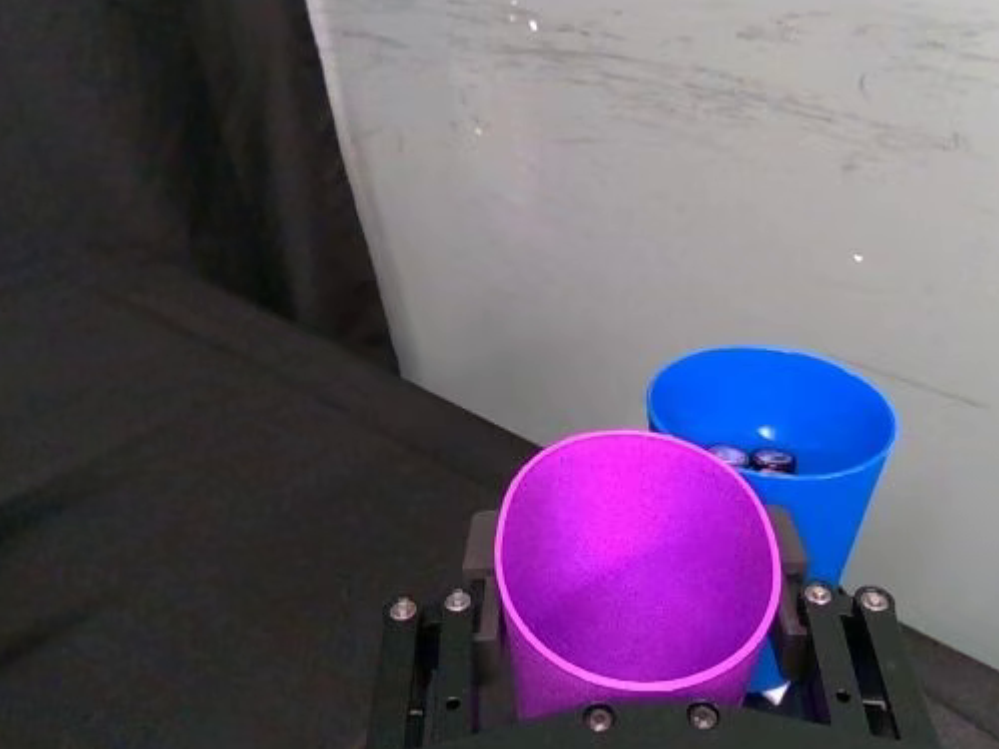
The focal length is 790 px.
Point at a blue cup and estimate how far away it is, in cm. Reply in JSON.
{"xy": [749, 399], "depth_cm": 23.2}
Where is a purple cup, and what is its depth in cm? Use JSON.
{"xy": [635, 545], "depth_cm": 17.0}
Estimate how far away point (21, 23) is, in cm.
65.5
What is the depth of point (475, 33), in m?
0.755
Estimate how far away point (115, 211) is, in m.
0.749
